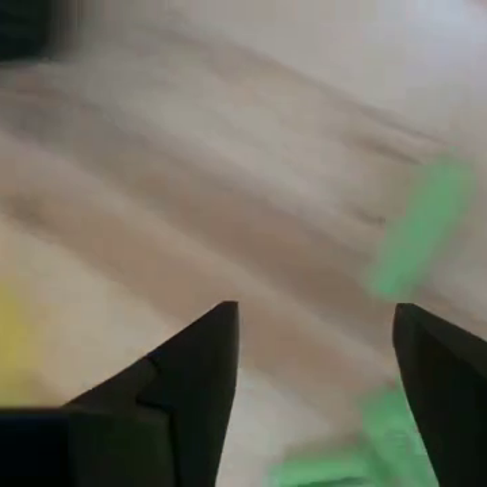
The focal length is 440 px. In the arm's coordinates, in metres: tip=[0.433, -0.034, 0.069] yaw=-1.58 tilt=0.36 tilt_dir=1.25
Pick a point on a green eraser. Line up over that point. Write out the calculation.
Green eraser: at (418, 232)
Spot straight below the gripper: (366, 246)
Error right in the image: about 0.021 m
Error up in the image: about 0.007 m
Image right, in the arm's axes = (cos(yaw), sin(yaw)) = (cos(-1.58), sin(-1.58)) = (-0.009, -1.000)
Image up, in the arm's axes = (-sin(yaw), cos(yaw)) = (1.000, -0.009)
Move = error right * image right + error up * image up = 0.021 * (-0.009, -1.000) + 0.007 * (1.000, -0.009) = (0.007, -0.021) m
New position = tip + move = (0.433, -0.034) + (0.007, -0.021) = (0.440, -0.055) m
Length of the move = sqrt(0.007^2 + (-0.021)^2) = 0.022 m
Already lined up (within 0.02 m)? 0.022 >= 0.02, so no
